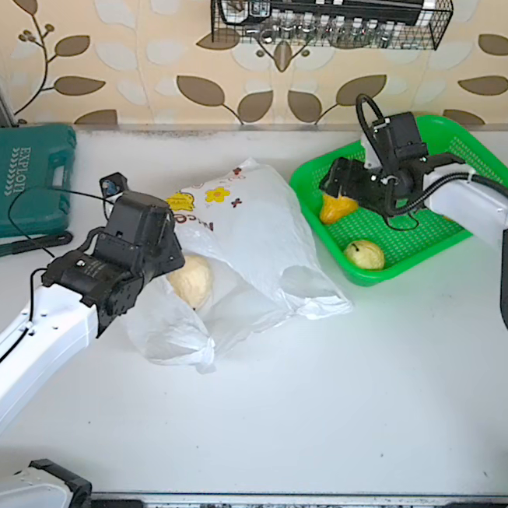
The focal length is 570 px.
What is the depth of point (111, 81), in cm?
118.9
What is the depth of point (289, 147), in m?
1.226
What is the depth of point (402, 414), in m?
0.875
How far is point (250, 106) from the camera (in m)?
1.236
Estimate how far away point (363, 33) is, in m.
0.910
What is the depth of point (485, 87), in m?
1.199
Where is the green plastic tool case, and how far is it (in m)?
(17, 183), 1.082 m
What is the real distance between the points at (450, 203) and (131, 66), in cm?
69.7
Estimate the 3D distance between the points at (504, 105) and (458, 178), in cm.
61.3
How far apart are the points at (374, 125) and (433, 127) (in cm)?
31.6
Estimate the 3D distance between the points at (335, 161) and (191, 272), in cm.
30.2
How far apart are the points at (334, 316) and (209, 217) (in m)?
0.241
